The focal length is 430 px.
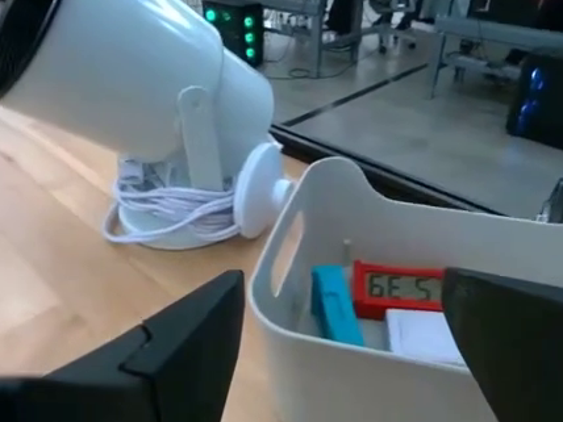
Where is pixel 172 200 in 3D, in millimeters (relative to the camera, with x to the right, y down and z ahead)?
(-70, -7, 285)

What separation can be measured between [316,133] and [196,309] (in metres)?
2.52

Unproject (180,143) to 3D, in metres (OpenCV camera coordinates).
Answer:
(-0.062, -0.042, 0.272)

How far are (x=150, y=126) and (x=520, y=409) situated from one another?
235mm

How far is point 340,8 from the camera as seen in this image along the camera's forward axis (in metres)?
3.49

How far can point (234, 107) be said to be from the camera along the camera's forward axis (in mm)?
281

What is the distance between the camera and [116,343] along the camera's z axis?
2.74 inches

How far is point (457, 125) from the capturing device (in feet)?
8.74

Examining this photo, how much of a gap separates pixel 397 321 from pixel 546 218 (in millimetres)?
160

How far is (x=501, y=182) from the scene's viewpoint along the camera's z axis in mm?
2090

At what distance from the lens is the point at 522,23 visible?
2.49m

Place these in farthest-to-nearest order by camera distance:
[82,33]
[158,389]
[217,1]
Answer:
[217,1], [82,33], [158,389]

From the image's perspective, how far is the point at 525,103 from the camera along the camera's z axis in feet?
7.91

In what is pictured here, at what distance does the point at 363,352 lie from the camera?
5.53 inches

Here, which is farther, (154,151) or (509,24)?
(509,24)

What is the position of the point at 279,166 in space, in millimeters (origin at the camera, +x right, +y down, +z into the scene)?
(-1, -32, 307)

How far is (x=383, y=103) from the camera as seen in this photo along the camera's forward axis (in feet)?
9.79

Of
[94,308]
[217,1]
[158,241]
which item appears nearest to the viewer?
[94,308]

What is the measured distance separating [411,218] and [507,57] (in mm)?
3077

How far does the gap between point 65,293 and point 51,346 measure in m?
0.04

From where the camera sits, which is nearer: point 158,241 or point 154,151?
point 154,151

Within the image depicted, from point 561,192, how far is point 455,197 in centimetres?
7.7

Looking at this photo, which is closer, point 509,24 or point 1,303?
point 1,303
